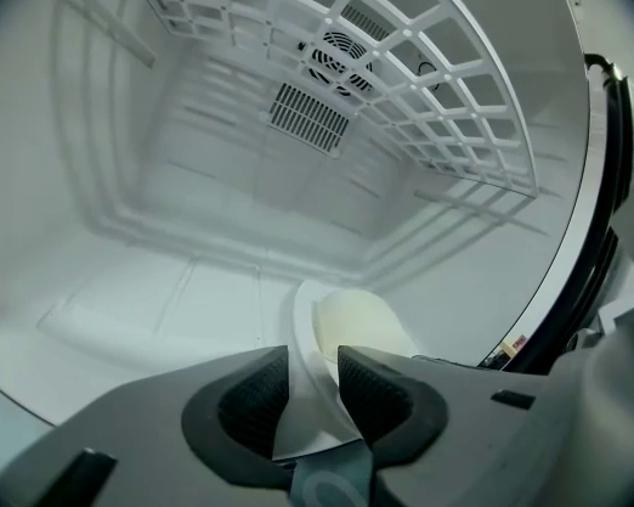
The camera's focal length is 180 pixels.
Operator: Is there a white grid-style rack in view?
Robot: Yes, there's a white grid rack near the top of the picture.
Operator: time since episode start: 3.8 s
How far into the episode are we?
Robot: We're 3.8 s into the episode.
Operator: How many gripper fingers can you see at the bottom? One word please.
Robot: Two
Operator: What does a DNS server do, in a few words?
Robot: Translates domain names into IP addresses
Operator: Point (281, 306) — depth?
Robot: 16.2 cm
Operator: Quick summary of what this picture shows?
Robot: A wrist-camera view inside a white, fridge-like compartment with a grid rack and vents, with a gripper at the bottom next to a white curved object.
